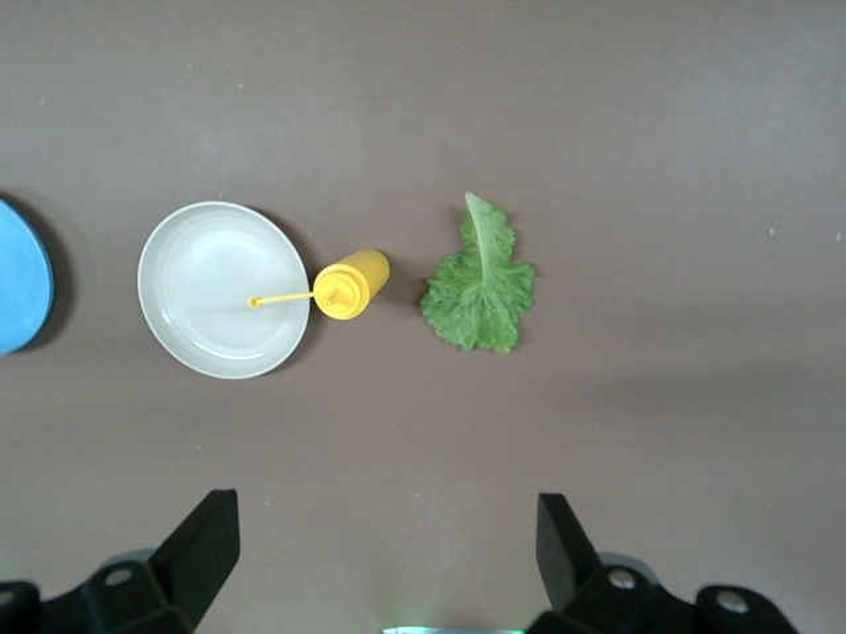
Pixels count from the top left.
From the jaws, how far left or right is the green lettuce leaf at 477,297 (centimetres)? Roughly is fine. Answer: That's 7 centimetres right.
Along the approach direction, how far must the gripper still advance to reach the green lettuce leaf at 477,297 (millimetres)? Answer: Still 386 millimetres.
